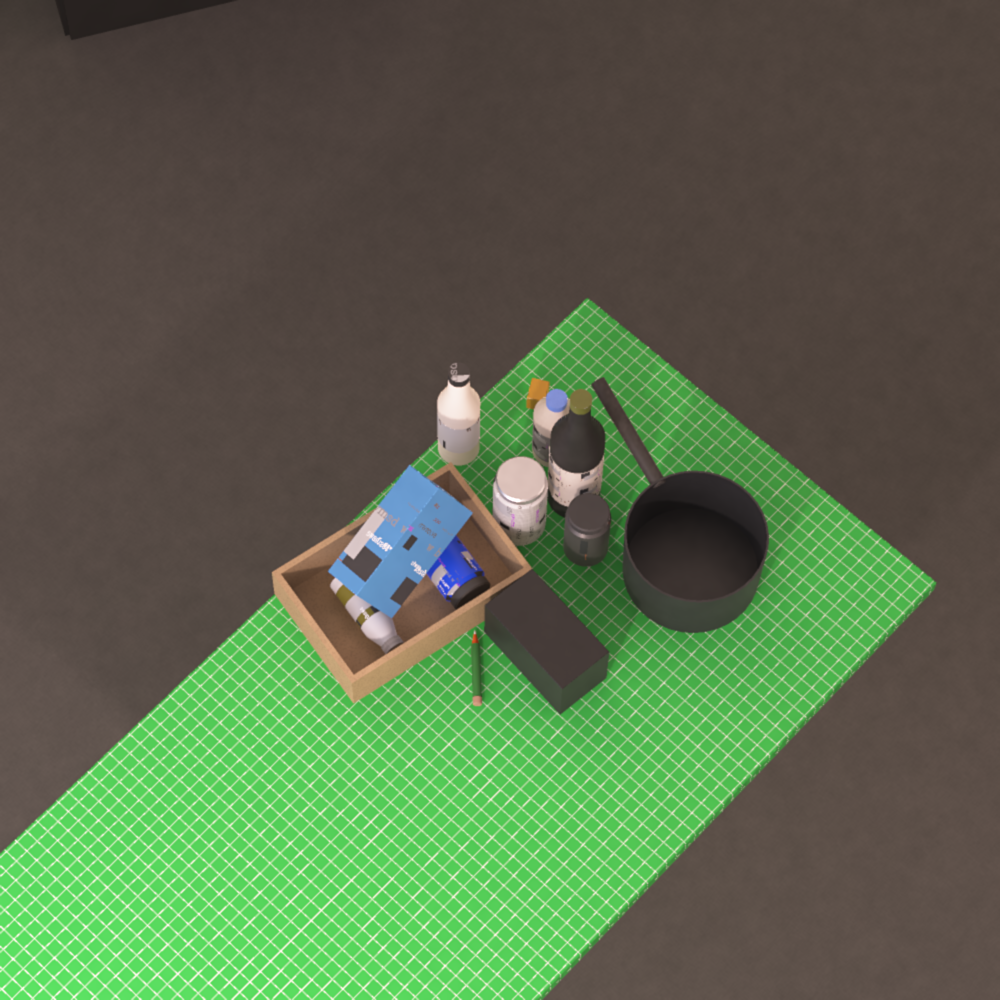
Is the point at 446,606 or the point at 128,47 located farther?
the point at 128,47

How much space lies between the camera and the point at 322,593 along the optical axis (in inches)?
172.91

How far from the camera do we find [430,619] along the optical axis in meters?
4.377

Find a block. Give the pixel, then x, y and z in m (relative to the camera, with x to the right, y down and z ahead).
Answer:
(537, 392), at (0.054, -0.154, 4.498)

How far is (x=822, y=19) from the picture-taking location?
591.4 cm

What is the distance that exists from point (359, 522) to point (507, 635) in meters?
0.267

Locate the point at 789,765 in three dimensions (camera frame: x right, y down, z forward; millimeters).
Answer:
(488, 447, 5274)

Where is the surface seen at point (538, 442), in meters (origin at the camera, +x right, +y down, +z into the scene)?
(0.054, -0.081, 4.432)

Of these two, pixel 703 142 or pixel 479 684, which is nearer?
pixel 479 684

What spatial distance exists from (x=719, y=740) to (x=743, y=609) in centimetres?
19.5

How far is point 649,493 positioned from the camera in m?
4.362

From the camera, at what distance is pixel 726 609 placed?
4.322 meters

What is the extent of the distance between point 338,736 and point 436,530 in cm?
31.6

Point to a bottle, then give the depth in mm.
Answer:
[368, 618], 4331 mm

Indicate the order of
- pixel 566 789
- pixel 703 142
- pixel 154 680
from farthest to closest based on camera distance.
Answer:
pixel 703 142, pixel 154 680, pixel 566 789

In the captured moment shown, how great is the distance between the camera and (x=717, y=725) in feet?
14.167

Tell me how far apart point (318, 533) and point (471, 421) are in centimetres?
112.5

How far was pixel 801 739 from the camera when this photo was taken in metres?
5.295

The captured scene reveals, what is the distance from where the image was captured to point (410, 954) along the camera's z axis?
4.174 metres
